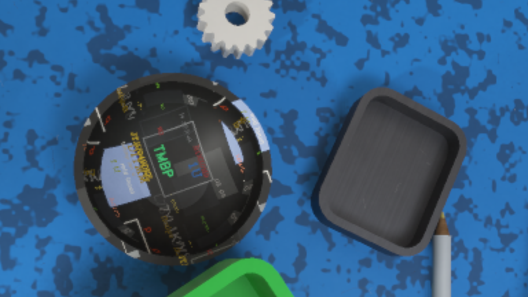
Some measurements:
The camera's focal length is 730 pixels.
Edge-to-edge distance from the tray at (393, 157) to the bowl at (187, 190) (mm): 27
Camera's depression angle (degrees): 77
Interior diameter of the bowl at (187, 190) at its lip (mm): 77
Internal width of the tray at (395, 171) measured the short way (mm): 52
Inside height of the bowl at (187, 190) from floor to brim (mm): 27
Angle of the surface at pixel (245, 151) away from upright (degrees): 37
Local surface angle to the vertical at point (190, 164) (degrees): 90
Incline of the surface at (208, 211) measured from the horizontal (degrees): 34
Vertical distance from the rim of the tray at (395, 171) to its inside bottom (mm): 14
